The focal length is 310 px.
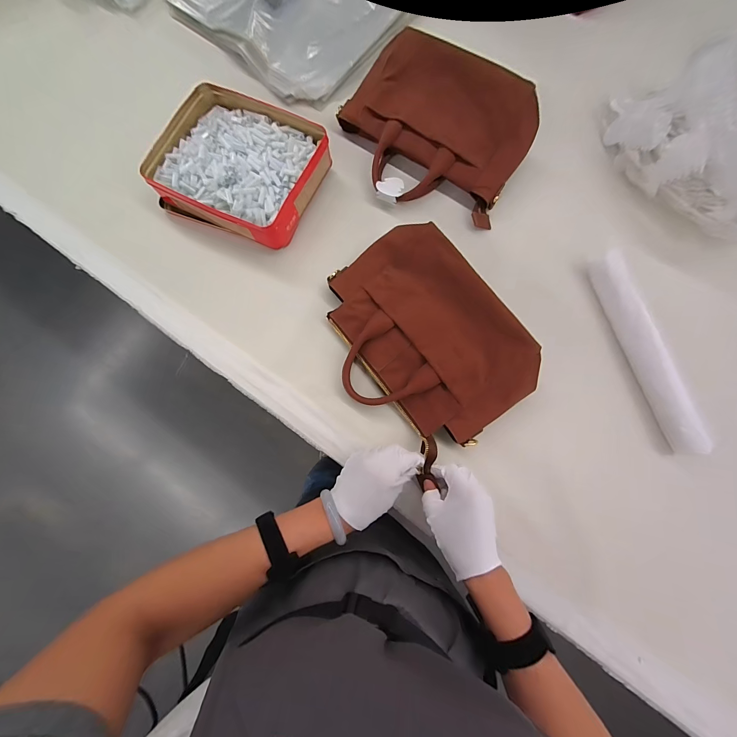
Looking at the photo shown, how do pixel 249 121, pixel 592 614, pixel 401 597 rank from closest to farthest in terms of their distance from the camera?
pixel 401 597 < pixel 592 614 < pixel 249 121

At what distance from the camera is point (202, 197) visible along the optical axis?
19.79 inches

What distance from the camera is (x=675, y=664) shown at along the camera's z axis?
383 millimetres

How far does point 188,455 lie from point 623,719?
215.1cm

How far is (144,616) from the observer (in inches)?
10.38

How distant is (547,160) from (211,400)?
1.474 m

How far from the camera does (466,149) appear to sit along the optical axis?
19.74 inches

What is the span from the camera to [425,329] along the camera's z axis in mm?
443

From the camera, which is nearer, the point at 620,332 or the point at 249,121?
the point at 620,332

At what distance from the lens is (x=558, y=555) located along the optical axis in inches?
16.50

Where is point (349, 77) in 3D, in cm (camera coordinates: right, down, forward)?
(-3.5, -54.4, 58.3)

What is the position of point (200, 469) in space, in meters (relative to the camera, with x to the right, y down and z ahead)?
(-0.807, 0.488, 1.499)

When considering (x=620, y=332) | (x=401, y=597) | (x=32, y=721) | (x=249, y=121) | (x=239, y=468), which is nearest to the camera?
(x=32, y=721)

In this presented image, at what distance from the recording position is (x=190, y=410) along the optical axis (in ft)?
4.682

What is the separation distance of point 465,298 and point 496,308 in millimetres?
43

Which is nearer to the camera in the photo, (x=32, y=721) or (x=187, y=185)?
(x=32, y=721)

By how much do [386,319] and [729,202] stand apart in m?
0.553

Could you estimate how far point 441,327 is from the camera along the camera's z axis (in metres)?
0.437

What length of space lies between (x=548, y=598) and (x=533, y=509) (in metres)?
0.109

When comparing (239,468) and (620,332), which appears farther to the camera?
(239,468)

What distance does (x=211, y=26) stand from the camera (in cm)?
60.4

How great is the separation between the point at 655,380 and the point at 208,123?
0.813 meters

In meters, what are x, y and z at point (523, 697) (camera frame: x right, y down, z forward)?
(0.143, 0.304, 0.287)
